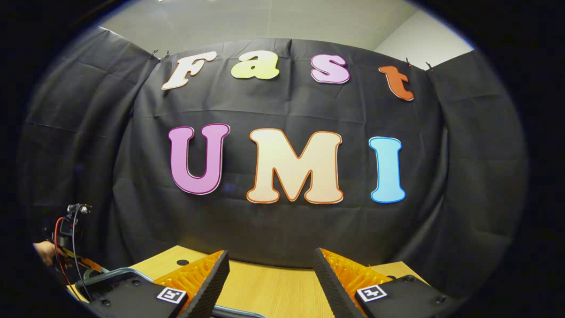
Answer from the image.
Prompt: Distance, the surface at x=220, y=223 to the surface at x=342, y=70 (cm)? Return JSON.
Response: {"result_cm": 104.9}

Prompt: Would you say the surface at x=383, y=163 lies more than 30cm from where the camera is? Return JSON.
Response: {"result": true}

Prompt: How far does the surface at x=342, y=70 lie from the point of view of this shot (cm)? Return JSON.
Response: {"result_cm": 78.0}

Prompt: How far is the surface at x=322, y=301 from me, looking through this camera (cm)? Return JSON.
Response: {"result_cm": 37.2}

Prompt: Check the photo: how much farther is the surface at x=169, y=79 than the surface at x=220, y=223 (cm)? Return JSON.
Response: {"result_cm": 11.3}

